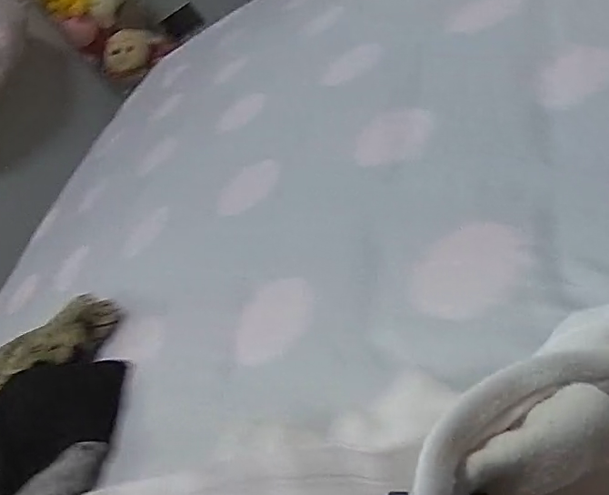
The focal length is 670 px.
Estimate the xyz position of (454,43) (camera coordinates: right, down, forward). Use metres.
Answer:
(0.132, -0.191, 0.600)

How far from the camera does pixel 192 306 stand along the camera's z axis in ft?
1.808

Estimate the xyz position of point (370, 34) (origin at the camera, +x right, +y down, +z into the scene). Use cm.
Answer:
(6.5, -23.6, 72.6)

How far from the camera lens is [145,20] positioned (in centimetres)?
214.6

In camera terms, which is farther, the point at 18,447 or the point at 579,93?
the point at 18,447

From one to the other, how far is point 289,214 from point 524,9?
283 millimetres

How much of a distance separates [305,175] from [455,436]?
1.542ft

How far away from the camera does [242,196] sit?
0.625m

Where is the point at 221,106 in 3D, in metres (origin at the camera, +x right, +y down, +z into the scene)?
(-0.108, -0.177, 0.844)

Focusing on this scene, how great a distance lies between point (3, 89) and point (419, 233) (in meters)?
1.706

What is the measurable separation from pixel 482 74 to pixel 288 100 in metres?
0.249

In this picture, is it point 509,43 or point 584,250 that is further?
point 509,43

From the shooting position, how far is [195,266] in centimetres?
59.4

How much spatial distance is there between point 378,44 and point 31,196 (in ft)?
4.880

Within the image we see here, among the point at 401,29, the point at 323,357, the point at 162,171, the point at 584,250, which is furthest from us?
the point at 162,171

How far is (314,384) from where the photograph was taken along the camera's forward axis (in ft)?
1.308

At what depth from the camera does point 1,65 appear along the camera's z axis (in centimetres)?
175.3

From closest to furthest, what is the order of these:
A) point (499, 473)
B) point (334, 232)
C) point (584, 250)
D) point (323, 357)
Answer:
1. point (499, 473)
2. point (584, 250)
3. point (323, 357)
4. point (334, 232)

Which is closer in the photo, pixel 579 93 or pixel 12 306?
pixel 579 93

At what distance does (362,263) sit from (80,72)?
198.2cm

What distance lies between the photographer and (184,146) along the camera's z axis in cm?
82.7

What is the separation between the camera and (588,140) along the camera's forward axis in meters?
0.402

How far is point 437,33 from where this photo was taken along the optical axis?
634mm
